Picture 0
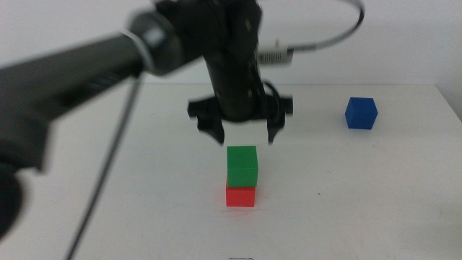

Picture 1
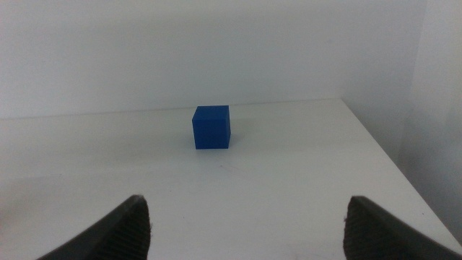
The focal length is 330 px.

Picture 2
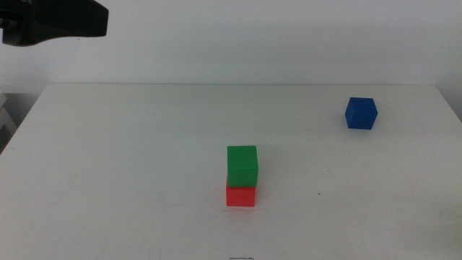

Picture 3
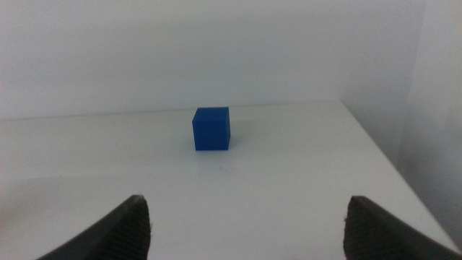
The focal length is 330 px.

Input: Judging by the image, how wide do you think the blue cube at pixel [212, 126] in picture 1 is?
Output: about 0.055 m
